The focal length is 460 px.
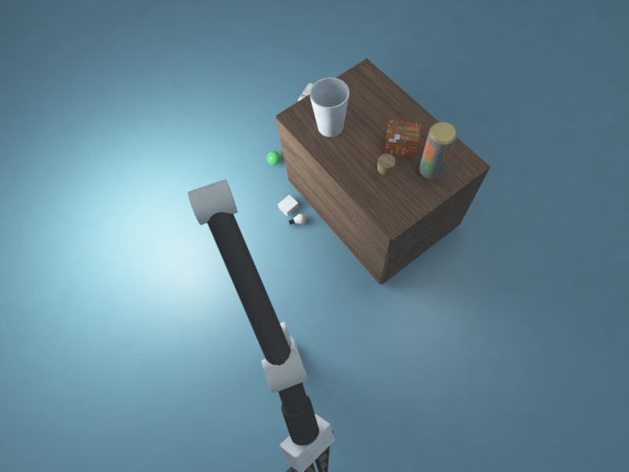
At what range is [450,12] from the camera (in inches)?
62.44

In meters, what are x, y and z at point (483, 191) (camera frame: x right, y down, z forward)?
(0.476, -0.125, 1.286)

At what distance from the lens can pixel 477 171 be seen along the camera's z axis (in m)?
0.987

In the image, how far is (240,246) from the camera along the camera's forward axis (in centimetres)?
65.8

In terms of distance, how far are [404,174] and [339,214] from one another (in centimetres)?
20.1

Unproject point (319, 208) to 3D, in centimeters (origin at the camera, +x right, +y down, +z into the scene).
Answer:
(1.4, -7.6, 123.3)

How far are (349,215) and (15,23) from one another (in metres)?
1.543

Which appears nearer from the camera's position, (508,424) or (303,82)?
(508,424)

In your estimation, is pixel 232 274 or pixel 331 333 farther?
pixel 331 333

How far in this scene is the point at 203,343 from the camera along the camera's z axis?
115.1 centimetres

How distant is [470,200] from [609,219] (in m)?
0.432

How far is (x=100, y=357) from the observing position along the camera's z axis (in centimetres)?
115.1

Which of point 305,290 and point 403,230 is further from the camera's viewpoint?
point 305,290

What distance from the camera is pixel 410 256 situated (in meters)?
1.143

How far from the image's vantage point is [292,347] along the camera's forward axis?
109.9 cm

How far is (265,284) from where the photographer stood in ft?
3.961

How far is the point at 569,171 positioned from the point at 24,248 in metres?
1.563

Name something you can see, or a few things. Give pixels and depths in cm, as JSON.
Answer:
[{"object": "ball", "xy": [274, 158], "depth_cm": 132.8}, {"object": "cylinder", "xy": [386, 164], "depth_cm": 97.3}, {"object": "block", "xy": [288, 205], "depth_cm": 127.6}, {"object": "can", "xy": [437, 149], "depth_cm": 88.5}]
